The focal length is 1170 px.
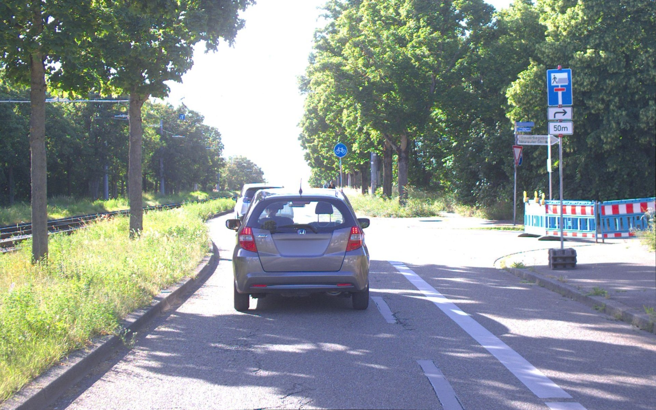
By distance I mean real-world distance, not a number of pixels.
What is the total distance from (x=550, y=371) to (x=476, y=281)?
972cm

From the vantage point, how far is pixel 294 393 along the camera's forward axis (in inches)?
345

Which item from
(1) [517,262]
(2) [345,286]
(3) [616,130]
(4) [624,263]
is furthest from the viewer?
(3) [616,130]

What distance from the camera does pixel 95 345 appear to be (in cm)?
1001

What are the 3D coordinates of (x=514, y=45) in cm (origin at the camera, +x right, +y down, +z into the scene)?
(777, -635, 4830)

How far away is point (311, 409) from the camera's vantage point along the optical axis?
8208 millimetres

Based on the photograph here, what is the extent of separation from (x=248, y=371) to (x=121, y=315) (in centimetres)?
199

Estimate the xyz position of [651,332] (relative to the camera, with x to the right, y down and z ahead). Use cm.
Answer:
(357, 144, 1287)

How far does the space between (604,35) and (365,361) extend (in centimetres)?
3488

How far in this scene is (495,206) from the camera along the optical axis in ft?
166

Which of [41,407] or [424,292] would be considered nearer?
[41,407]

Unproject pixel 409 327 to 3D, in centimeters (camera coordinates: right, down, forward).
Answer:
(95, 143, 1332)

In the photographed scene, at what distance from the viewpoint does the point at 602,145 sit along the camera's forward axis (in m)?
42.1

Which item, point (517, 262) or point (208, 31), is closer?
point (517, 262)

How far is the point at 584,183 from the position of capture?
4277 cm

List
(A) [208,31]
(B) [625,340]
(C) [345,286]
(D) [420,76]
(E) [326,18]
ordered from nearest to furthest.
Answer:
1. (B) [625,340]
2. (C) [345,286]
3. (A) [208,31]
4. (D) [420,76]
5. (E) [326,18]

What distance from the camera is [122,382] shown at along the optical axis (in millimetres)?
9239

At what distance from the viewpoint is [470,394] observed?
8784mm

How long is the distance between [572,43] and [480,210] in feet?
32.1

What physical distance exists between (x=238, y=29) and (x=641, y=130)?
65.0ft

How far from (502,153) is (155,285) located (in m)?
30.8

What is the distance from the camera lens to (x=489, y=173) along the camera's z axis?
51.1 m

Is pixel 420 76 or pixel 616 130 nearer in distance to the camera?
pixel 616 130
